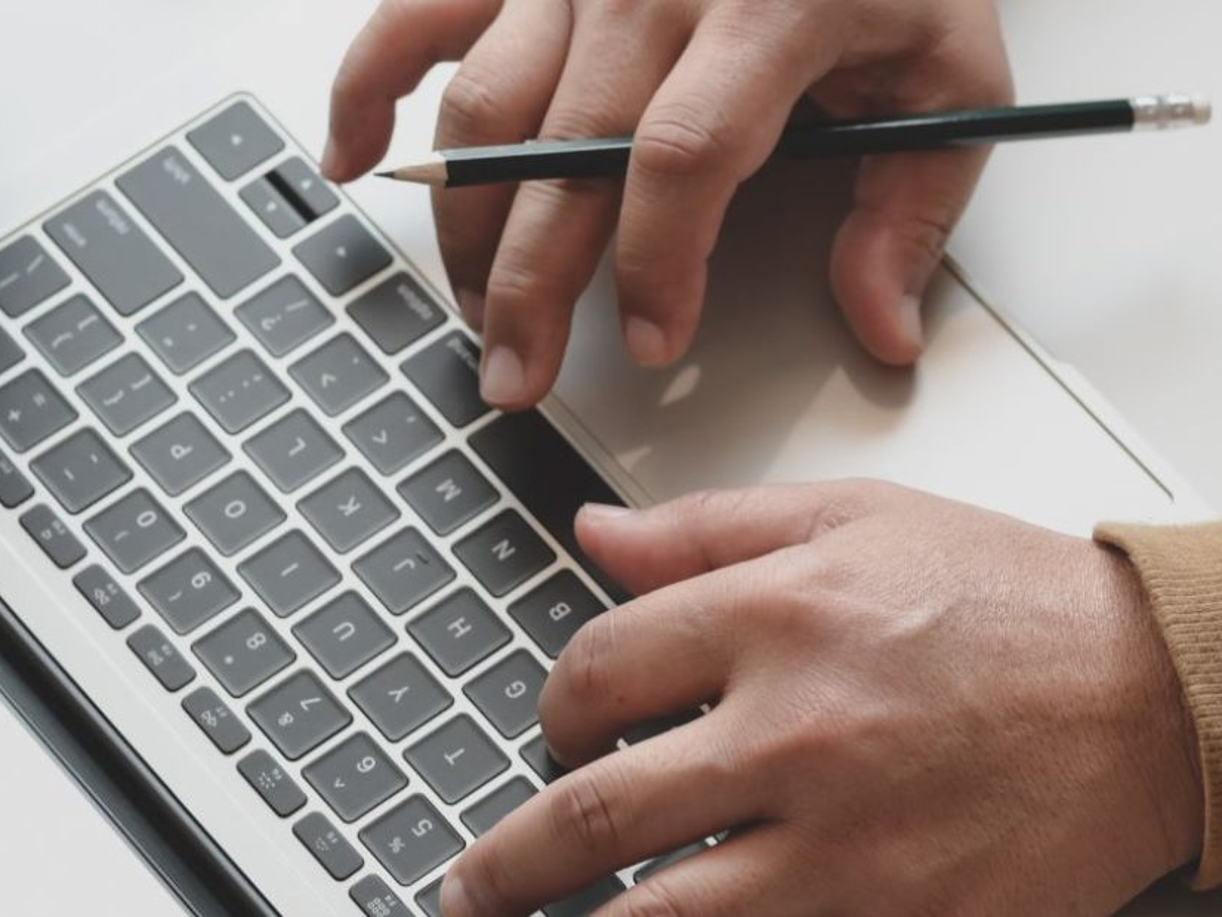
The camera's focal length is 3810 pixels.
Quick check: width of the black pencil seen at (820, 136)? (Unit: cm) 0.6 centimetres
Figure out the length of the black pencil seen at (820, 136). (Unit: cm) Best guess, 18.0 centimetres.
